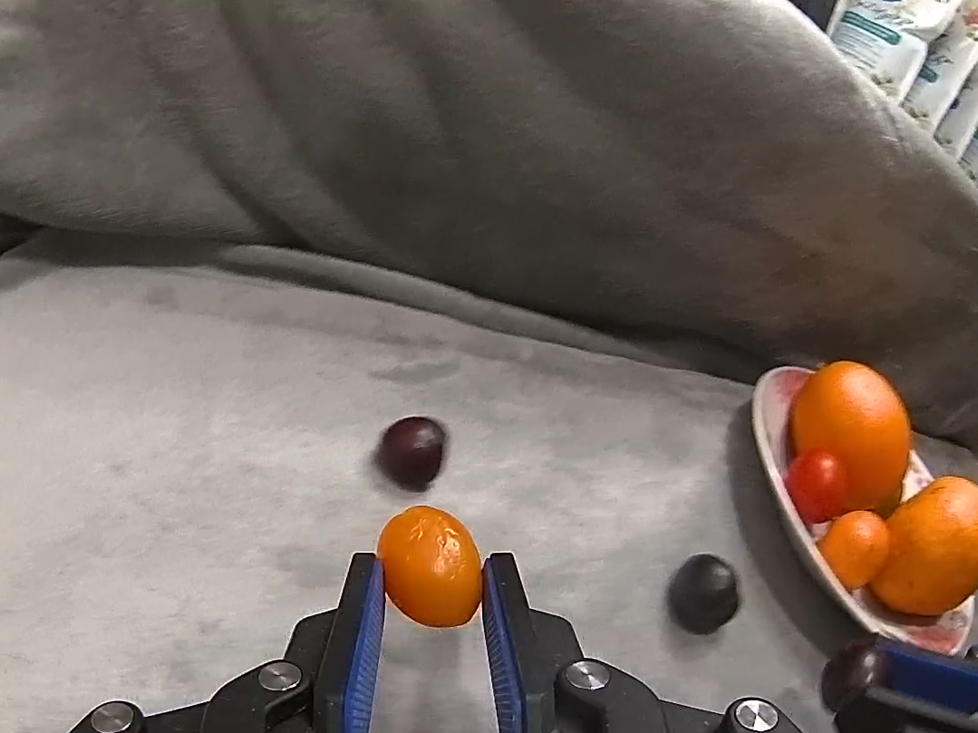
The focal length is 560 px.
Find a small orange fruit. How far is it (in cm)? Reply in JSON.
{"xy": [426, 550], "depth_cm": 11.9}
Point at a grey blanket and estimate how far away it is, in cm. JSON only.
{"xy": [461, 83], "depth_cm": 18.0}
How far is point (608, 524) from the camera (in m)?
0.197
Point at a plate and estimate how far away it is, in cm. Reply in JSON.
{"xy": [784, 386], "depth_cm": 25.2}
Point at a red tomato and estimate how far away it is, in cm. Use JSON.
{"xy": [814, 476], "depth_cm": 20.5}
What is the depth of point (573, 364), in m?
0.256
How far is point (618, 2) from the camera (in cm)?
15.0
